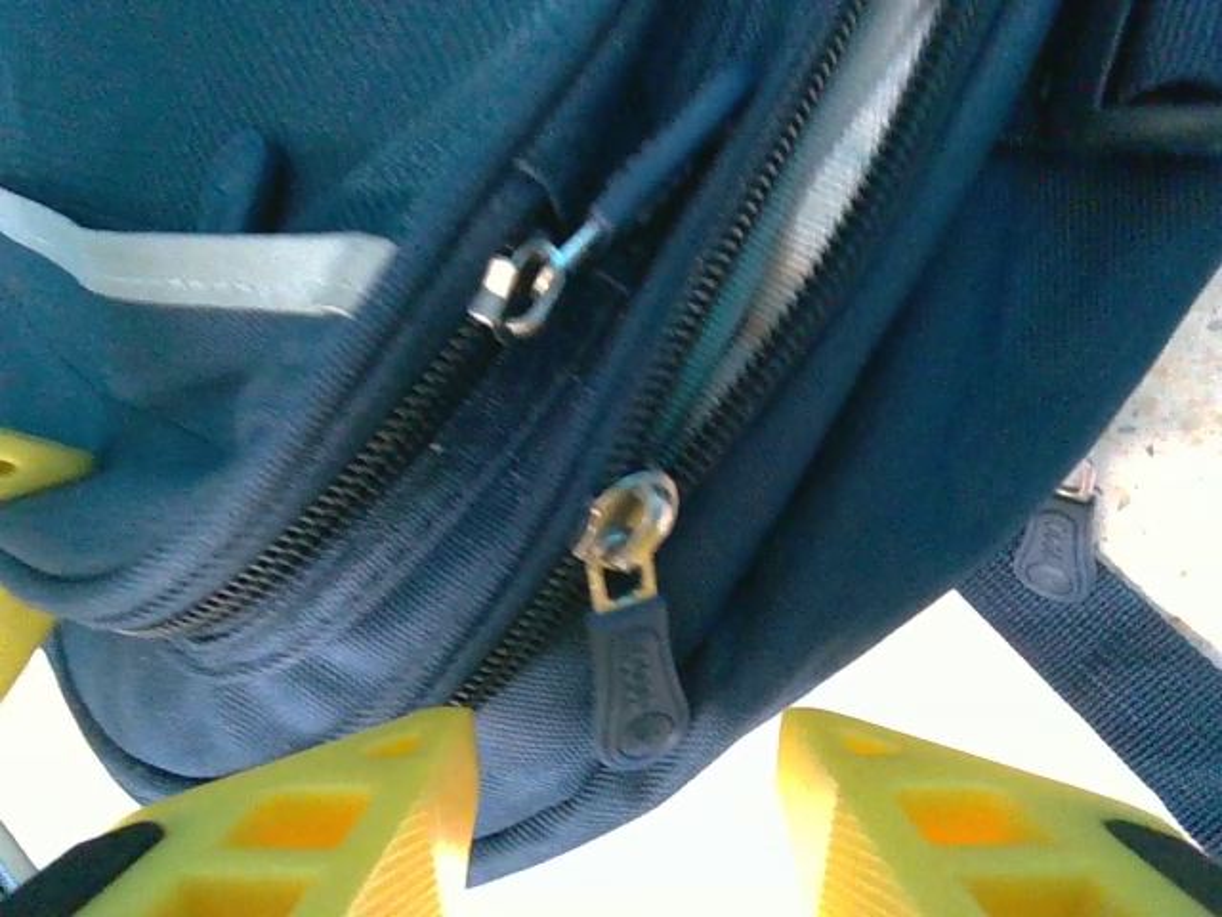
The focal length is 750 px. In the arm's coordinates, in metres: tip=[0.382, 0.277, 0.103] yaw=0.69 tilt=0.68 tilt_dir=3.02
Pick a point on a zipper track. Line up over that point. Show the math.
Zipper track: at (405, 434)
Spot straight below the gripper: (685, 705)
Gap right in the picture ≈ -0.021 m
Gap up in the picture ≈ 0.038 m
Picture right, in the arm's axes = (cos(yaw), sin(yaw)) = (cos(0.69), sin(0.69)) = (0.771, 0.637)
Picture up, in the arm's axes = (-sin(yaw), cos(yaw)) = (-0.637, 0.771)
Move = gap right * picture right + gap up * picture up = -0.021 * (0.771, 0.637) + 0.038 * (-0.637, 0.771) = (-0.040, 0.016) m
Target = tip + move = (0.382, 0.277) + (-0.040, 0.016) = (0.342, 0.293) m
Distance to move = sqrt((-0.040)^2 + 0.016^2) = 0.043 m
Already lined up (within 0.02 m)? 0.043 >= 0.02, so no
